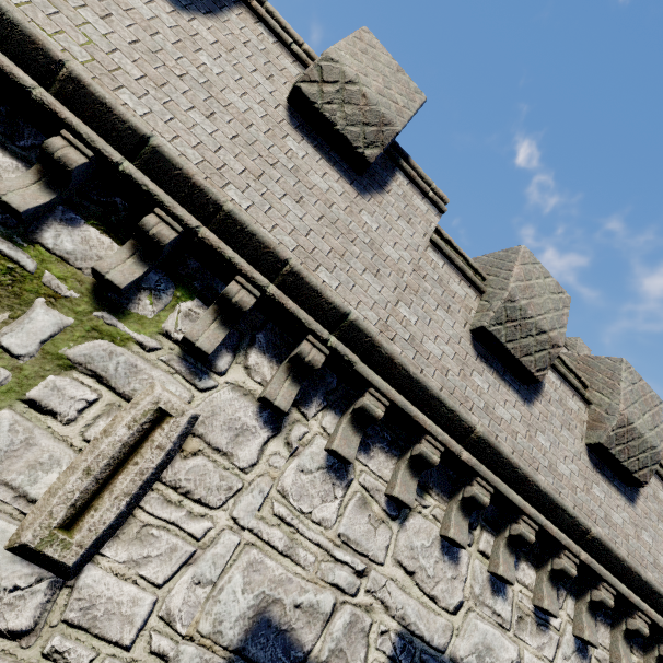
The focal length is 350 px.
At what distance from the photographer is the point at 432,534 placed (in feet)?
14.7

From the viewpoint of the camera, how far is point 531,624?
4.85 meters

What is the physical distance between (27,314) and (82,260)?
67 cm

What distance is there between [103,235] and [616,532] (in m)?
8.35

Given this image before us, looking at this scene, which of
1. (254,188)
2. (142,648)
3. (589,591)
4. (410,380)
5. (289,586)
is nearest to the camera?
(142,648)

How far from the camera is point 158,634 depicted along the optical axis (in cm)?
289

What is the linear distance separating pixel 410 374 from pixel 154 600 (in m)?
3.33

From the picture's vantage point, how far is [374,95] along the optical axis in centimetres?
472

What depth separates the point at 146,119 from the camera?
359 centimetres

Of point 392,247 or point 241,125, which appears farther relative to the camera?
point 392,247

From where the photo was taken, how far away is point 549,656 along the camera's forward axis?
4850 millimetres

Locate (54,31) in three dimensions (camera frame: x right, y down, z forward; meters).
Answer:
(-2.63, -2.85, 3.39)

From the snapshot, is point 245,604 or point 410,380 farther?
point 410,380

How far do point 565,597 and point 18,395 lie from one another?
7.54m

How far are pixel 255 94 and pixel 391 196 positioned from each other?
2184mm

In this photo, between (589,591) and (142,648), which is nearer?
(142,648)

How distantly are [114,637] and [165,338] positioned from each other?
8.12ft

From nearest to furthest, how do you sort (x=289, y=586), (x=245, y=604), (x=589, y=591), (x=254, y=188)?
(x=245, y=604)
(x=289, y=586)
(x=254, y=188)
(x=589, y=591)

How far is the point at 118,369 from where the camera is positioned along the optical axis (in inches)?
130

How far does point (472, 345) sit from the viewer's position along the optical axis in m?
5.13

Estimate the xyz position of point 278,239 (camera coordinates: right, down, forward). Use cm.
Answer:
(-59, -104, 396)

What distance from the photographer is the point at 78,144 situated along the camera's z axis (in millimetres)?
3304

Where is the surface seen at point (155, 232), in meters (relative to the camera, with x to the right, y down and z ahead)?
(-1.71, -0.97, 3.45)
